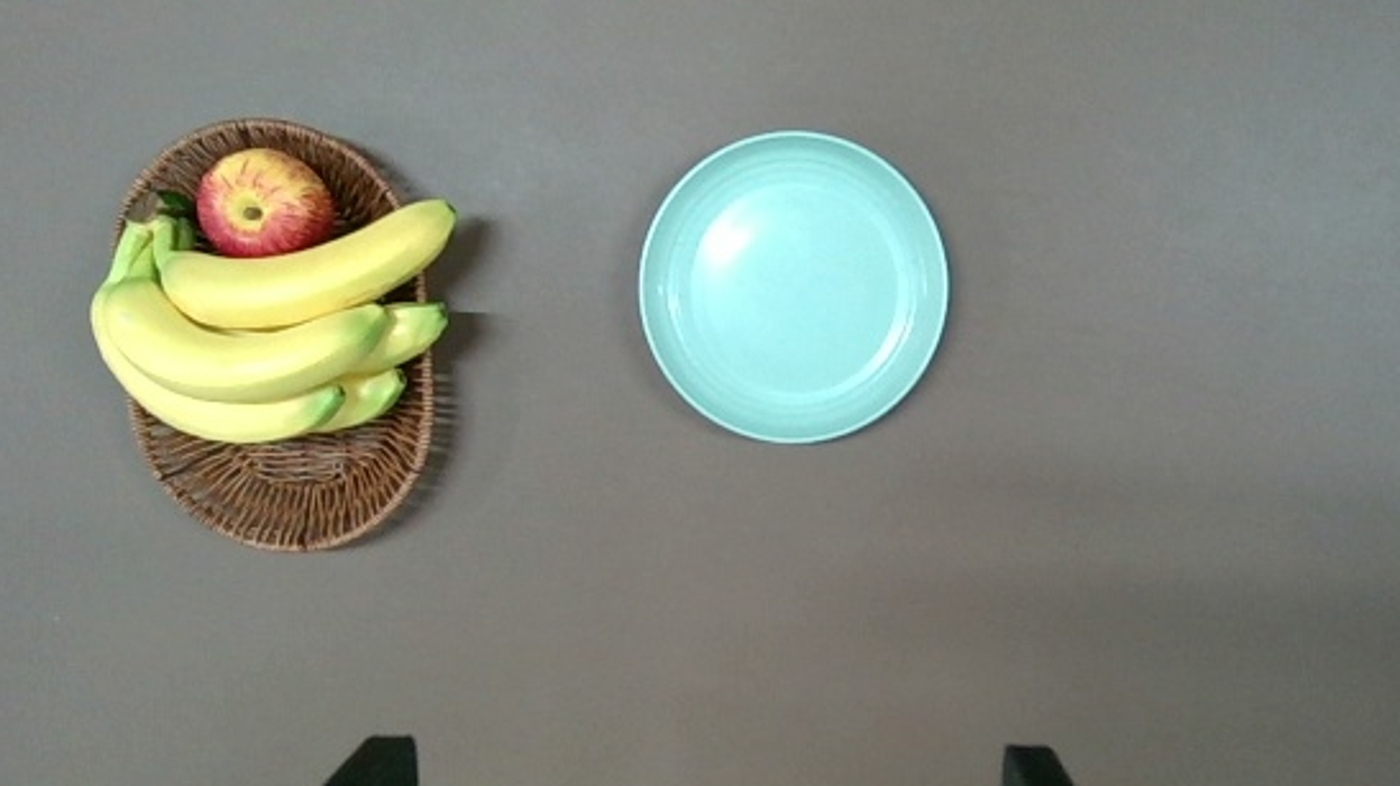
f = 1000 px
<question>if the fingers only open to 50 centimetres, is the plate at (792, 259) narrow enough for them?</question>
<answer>Yes</answer>
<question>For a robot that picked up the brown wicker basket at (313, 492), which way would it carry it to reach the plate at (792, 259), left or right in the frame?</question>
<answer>Right</answer>
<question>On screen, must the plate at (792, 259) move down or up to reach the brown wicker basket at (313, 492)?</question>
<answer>Down</answer>
